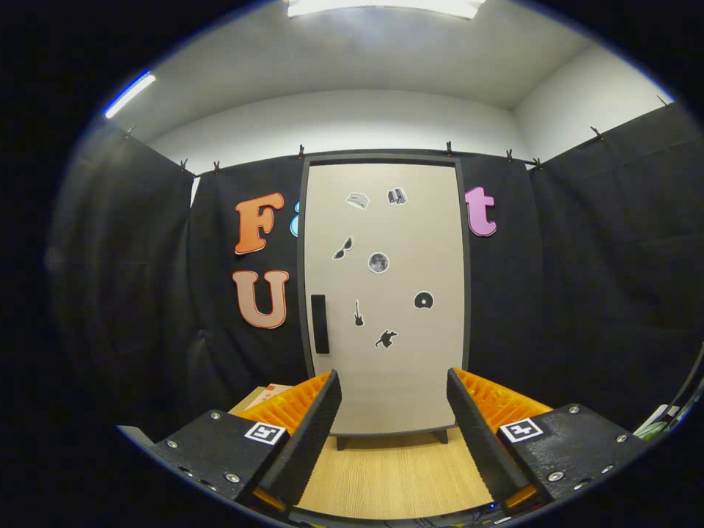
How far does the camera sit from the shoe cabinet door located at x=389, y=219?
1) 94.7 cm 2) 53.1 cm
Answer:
2
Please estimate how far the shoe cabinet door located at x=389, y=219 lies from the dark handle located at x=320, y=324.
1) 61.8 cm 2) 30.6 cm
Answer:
2
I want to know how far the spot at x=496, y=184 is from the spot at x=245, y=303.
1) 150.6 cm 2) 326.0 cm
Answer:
1
